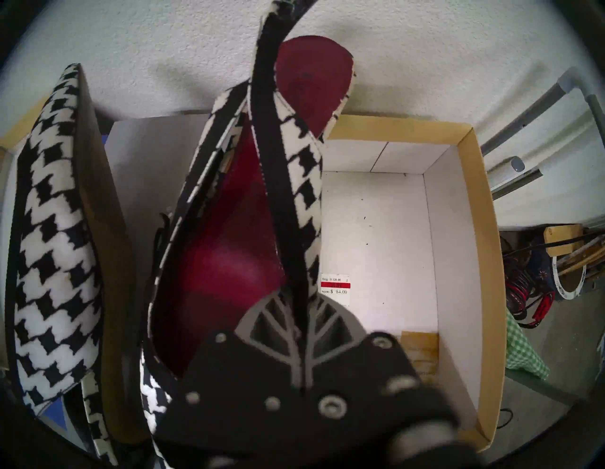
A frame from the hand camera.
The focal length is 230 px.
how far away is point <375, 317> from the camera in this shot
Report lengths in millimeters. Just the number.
234
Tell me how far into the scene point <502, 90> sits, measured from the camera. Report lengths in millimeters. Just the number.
194
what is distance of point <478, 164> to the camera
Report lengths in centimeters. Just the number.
17.7
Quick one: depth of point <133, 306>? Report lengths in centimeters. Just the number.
13.3
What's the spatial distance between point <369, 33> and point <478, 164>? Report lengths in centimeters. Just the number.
14.1
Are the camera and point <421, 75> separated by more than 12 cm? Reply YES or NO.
YES
